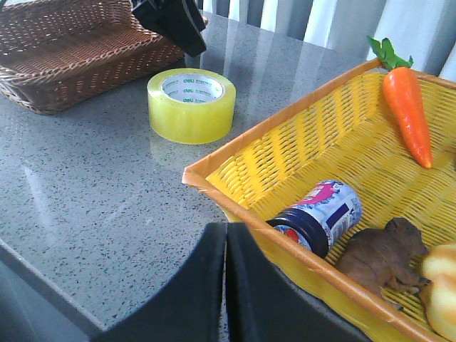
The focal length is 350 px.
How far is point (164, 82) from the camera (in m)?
0.454
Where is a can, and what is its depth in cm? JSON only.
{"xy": [320, 214], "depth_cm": 27.4}
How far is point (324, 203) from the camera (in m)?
0.286
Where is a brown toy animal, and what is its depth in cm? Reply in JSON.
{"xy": [385, 252], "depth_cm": 27.6}
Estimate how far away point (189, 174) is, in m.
0.267
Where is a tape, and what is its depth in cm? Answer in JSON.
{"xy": [191, 106], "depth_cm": 41.0}
